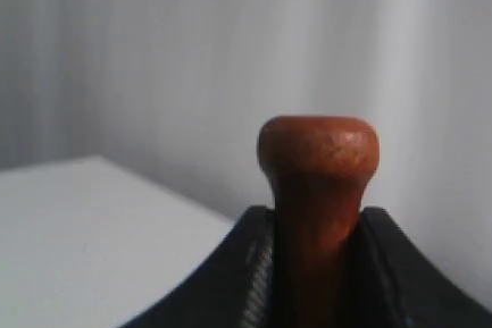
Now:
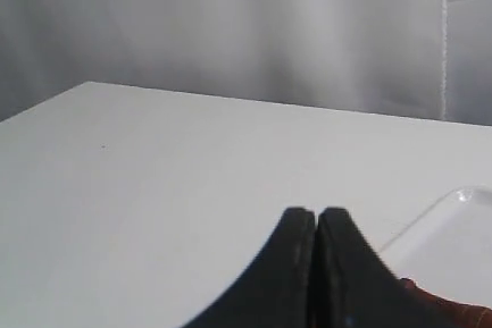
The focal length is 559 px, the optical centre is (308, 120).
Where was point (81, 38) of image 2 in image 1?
[111, 109]
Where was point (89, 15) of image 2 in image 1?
[130, 88]
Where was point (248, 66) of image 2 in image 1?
hidden
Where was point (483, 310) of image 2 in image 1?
out of view
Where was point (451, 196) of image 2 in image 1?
out of view
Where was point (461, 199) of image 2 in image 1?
out of view
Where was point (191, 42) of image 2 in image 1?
[228, 150]
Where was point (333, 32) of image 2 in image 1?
[396, 191]
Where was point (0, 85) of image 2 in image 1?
[6, 130]
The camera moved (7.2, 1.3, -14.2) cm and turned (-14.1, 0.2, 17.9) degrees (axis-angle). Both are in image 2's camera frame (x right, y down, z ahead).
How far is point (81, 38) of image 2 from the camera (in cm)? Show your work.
Same point in image 1: (111, 109)
Lens distortion: small
With the camera's turn undone = (111, 109) rotated by (14.1, -0.2, -17.9) degrees = (89, 34)
Parallax in x = 89 - 81 = 8 px, too small to triangulate
Estimated depth ~ 125.7 cm
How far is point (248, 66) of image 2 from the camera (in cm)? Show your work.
Same point in image 1: hidden, so can't triangulate
Estimated depth ~ 103.5 cm
